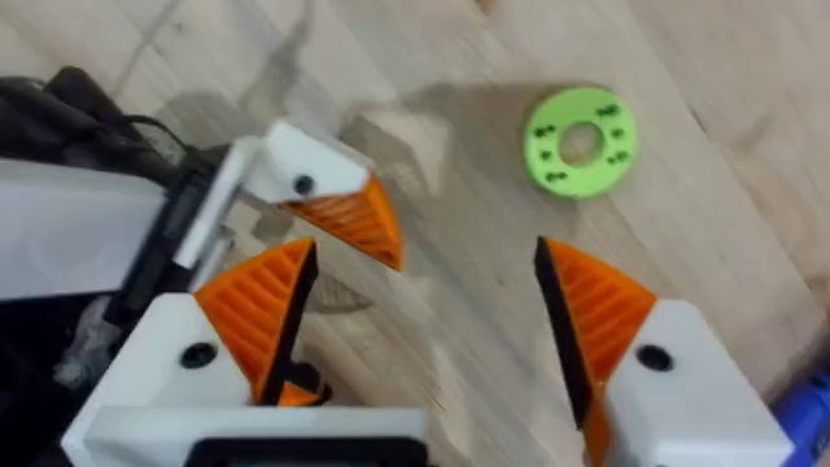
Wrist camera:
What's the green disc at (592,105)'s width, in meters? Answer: 0.088 meters
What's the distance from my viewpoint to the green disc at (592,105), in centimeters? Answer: 37.3 centimeters
